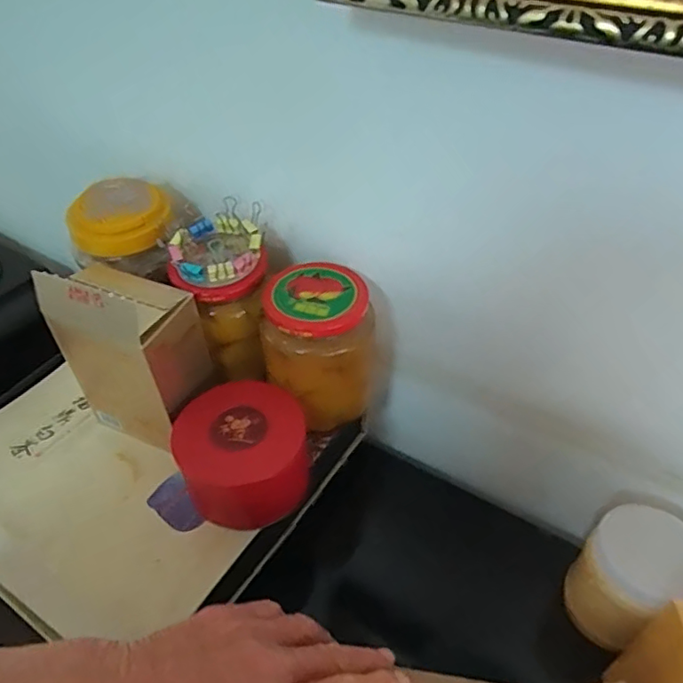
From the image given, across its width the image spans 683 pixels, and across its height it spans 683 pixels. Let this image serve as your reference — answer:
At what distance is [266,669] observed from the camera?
274 mm

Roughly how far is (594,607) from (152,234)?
444 mm

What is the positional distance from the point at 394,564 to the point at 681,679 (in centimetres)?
35.3

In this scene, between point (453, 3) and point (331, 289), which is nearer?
point (453, 3)

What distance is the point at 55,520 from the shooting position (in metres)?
0.468

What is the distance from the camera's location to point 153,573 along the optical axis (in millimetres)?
437

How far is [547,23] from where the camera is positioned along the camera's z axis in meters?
0.278

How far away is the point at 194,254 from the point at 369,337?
160mm

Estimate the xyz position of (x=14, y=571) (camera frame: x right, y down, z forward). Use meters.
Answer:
(-0.250, 0.176, 0.440)

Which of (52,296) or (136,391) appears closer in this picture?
(52,296)

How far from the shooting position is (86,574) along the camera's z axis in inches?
17.24

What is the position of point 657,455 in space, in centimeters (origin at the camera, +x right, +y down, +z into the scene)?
(24.3, 8.8, 46.1)

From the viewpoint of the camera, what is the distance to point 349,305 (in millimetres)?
449

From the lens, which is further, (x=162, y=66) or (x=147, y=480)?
(x=147, y=480)

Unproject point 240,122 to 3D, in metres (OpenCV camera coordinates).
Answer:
(-0.101, -0.218, 0.581)

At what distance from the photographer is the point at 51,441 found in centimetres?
52.1

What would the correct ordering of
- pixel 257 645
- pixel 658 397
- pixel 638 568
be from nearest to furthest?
pixel 257 645, pixel 638 568, pixel 658 397

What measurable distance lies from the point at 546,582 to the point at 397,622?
0.559ft

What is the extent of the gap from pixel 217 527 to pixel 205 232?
24.3 cm

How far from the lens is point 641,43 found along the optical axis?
0.260m

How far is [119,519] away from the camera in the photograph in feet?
1.533

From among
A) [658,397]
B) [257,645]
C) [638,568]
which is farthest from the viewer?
[658,397]

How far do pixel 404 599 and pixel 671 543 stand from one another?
31.9cm
